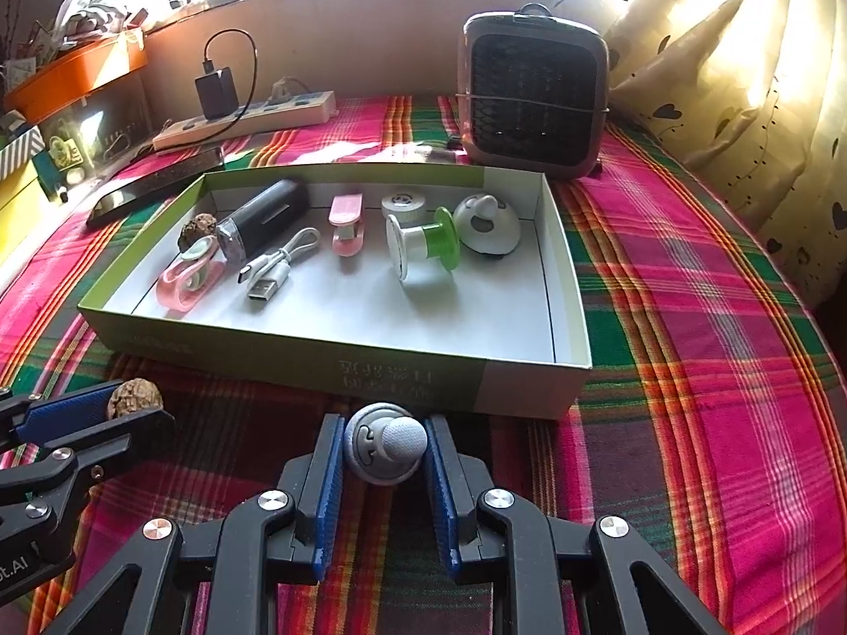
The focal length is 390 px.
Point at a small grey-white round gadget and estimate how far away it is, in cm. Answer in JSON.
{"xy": [384, 441], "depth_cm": 10.6}
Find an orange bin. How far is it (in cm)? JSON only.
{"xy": [125, 47], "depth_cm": 37.0}
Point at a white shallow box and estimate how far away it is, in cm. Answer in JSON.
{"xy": [492, 335], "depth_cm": 16.8}
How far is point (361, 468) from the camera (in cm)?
10.9
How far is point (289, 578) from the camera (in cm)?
6.6
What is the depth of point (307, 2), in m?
0.40
